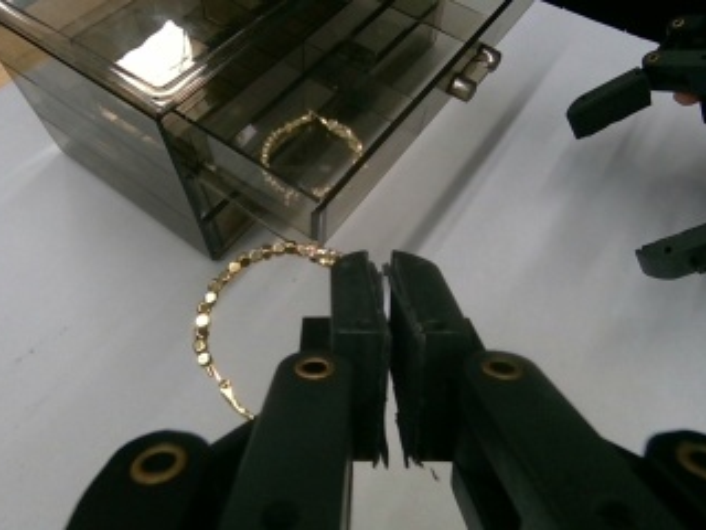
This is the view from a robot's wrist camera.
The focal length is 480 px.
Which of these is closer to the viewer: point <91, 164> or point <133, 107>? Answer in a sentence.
The nearer one is point <133, 107>.

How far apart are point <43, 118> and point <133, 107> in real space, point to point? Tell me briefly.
About 129 millimeters, straight-line.

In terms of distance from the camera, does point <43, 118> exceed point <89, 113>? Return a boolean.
true

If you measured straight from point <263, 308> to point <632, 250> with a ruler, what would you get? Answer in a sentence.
It's about 208 millimeters.

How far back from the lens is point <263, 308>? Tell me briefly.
About 246 millimeters.

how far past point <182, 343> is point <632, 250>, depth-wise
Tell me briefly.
Something like 42 millimeters.

